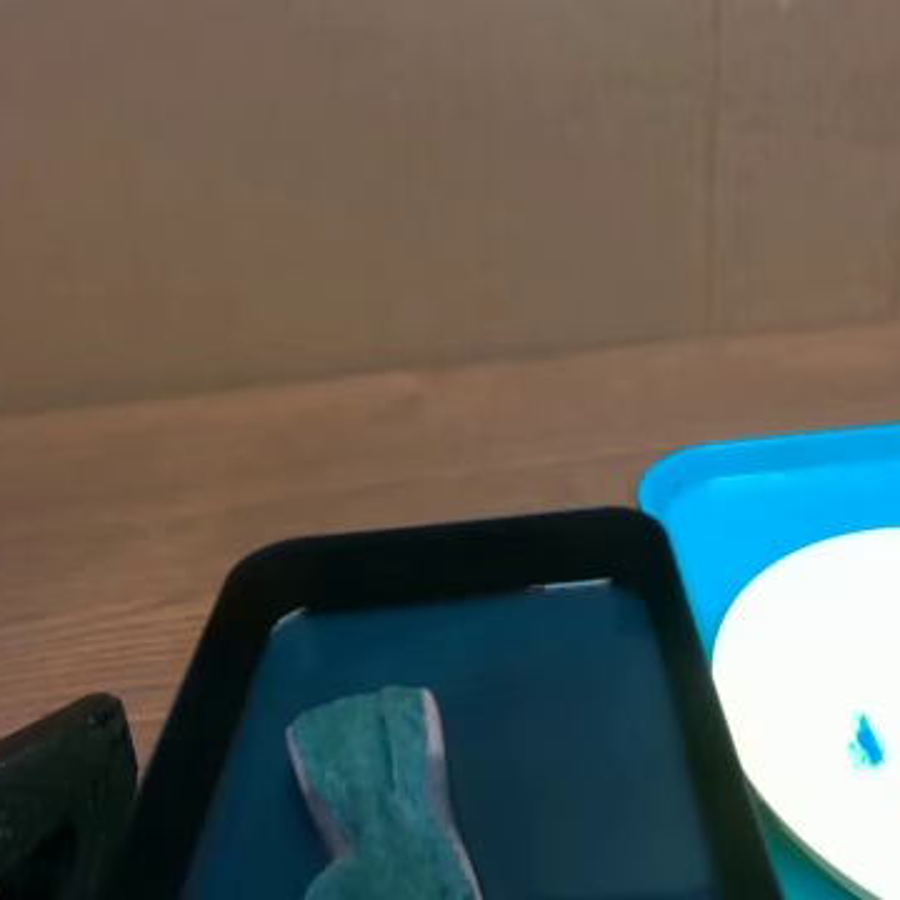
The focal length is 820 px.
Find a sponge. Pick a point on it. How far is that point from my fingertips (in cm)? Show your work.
Where the fingertips would meet: at (521, 740), depth ~ 9.5 cm
Sponge: at (366, 748), depth ~ 27.2 cm
Ahead = object depth - fingertip depth = 27.2 - 9.5 = 17.7 cm
Right of the fingertips ~ -5.4 cm
Down from the fingertips ~ 6.6 cm
Distance = sqrt(ahead**2 + right**2 + down**2) = sqrt(17.7**2 + (-5.4)**2 + 6.6**2) = 19.6 cm
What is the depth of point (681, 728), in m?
0.298
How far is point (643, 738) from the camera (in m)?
0.297
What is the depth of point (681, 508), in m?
0.427
